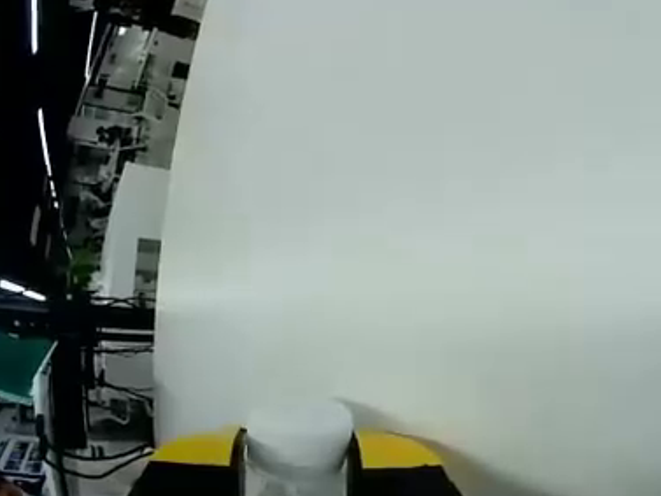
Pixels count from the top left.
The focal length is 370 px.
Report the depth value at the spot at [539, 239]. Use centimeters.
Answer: 8.4 cm
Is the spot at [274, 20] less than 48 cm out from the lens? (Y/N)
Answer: Y
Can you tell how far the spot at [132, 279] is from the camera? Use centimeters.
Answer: 162.4 cm
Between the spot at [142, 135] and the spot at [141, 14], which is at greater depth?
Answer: the spot at [142, 135]
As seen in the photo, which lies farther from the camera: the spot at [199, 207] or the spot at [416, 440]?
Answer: the spot at [199, 207]
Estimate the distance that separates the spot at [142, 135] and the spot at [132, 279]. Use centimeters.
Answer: 314.6 cm
